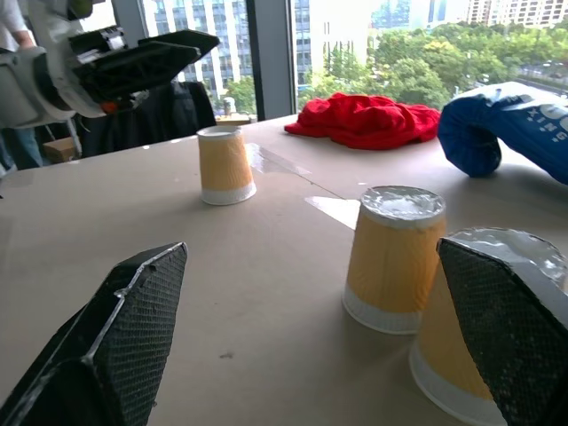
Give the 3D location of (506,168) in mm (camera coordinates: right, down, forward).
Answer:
(294, -57, 454)

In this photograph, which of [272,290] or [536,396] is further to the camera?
[272,290]

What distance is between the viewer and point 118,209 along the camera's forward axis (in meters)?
0.442

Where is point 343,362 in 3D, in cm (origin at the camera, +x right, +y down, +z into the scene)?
(3.7, 8.7, 20.4)

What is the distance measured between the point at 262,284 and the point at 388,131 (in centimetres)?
38.5

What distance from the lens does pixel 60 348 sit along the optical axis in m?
0.057

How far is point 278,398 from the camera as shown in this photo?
18.9 centimetres

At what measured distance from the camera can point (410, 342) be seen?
8.22 inches

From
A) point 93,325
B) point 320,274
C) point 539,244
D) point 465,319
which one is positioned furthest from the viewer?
point 320,274

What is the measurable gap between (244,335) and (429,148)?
450 millimetres

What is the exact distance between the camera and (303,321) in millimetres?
239

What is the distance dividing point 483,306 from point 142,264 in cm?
7.5

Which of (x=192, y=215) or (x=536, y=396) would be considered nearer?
(x=536, y=396)

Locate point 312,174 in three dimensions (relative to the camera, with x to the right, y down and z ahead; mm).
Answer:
(46, -53, 492)

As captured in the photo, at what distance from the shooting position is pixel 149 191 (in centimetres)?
48.8

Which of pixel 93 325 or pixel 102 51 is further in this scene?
pixel 102 51

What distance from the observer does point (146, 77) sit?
0.251 m

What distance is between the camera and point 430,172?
0.461m

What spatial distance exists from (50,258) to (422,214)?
0.346m

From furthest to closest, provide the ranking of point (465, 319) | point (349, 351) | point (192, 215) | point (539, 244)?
1. point (192, 215)
2. point (349, 351)
3. point (539, 244)
4. point (465, 319)

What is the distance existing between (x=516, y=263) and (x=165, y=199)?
432mm

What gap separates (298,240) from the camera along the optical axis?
33.4cm

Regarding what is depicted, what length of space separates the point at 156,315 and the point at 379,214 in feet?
0.533
